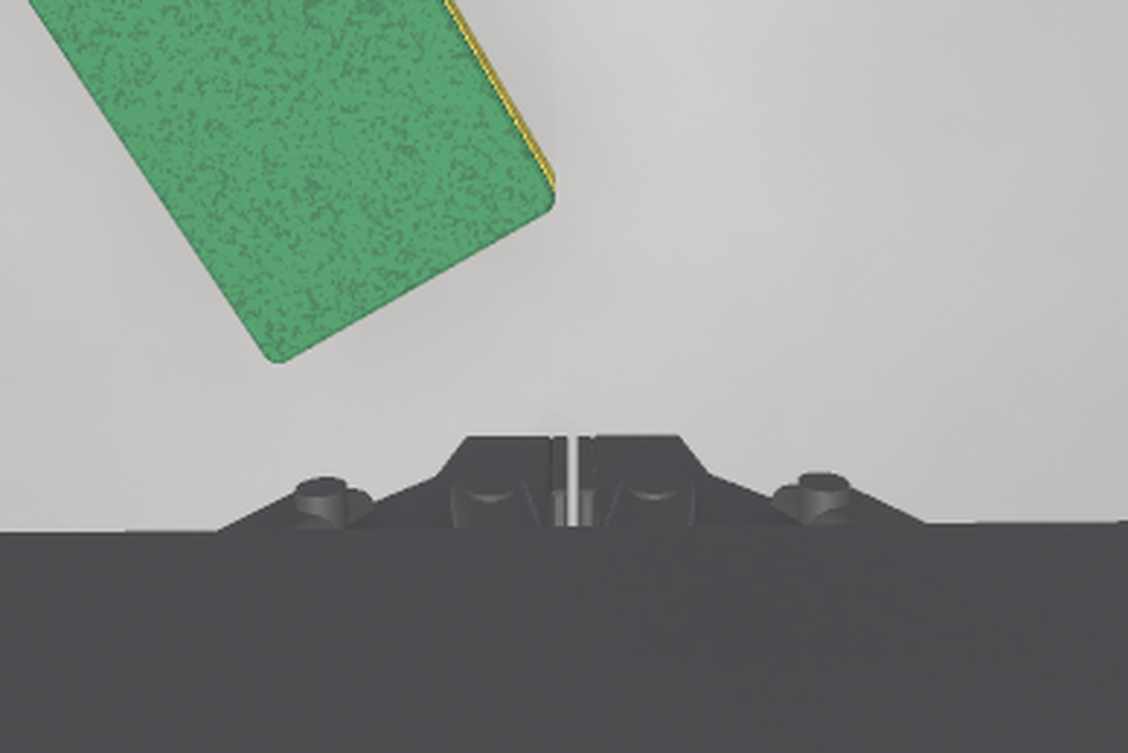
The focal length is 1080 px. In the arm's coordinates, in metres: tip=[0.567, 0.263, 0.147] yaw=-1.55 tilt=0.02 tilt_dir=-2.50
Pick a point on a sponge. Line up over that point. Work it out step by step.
Sponge: pixel (268, 42)
Spot straight below the gripper: (563, 273)
Error right in the picture ≈ -0.053 m
Error up in the picture ≈ 0.050 m
Picture right, in the arm's axes = (cos(yaw), sin(yaw)) = (cos(-1.55), sin(-1.55)) = (0.021, -1.000)
Picture up, in the arm's axes = (-sin(yaw), cos(yaw)) = (1.000, 0.021)
Move = error right × picture right + error up × picture up = -0.053 × (0.021, -1.000) + 0.050 × (1.000, 0.021) = (0.049, 0.054) m
Goal = tip + move = (0.567, 0.263) + (0.049, 0.054) = (0.616, 0.317) m
Length of the move = √(0.049² + 0.054²) = 0.073 m
Lined up to begin with (within 0.02 m)? 0.073 ≥ 0.02, so no
